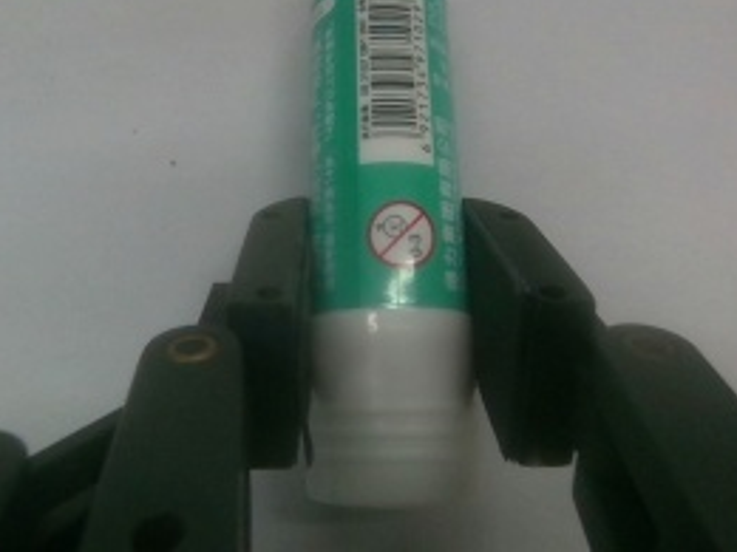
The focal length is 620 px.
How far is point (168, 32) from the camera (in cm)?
12.3
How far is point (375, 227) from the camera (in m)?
0.082
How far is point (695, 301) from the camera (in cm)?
11.3
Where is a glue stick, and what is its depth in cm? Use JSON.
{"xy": [389, 423], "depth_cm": 7.2}
